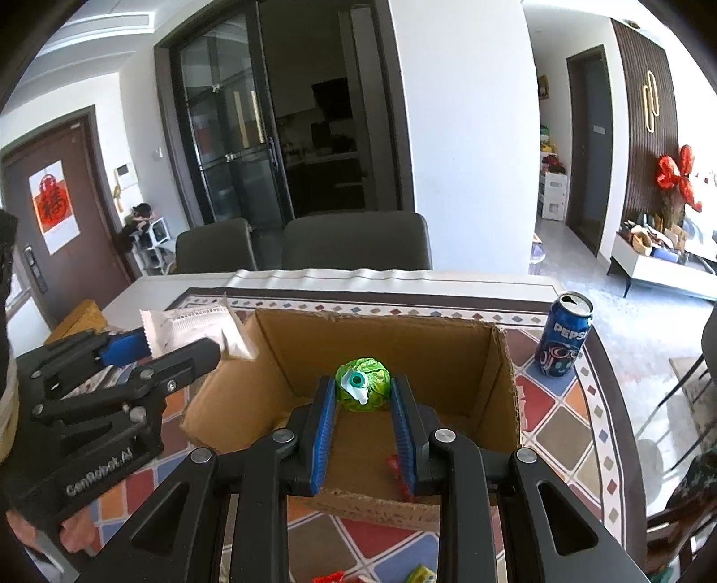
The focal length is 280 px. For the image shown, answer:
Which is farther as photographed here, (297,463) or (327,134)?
(327,134)

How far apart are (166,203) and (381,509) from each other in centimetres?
222.5

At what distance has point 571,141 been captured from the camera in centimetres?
197.2

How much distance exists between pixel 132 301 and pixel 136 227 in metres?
1.323

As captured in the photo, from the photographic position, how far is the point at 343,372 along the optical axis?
0.120 m

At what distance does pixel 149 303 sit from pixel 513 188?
1485mm

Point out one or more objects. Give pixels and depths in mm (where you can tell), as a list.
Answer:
- white snack packet (196, 325)
- green wrapped lollipop (363, 383): 116 mm
- blue Pepsi can (562, 341): 275 mm
- open cardboard box (503, 360): 183 mm

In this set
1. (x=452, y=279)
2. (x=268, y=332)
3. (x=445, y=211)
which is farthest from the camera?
(x=445, y=211)

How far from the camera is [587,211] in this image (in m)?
2.124

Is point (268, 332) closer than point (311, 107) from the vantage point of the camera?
Yes

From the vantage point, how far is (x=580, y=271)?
1.760 meters

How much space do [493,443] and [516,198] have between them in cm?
123.3

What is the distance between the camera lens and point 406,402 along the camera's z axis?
97mm

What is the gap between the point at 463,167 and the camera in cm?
104.4

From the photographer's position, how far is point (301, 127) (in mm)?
2918

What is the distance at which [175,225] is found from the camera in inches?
65.52

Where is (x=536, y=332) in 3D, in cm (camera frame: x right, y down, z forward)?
(28.4, 3.9, 38.8)

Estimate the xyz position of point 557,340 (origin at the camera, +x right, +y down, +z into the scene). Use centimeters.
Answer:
(24.3, 3.9, 28.1)
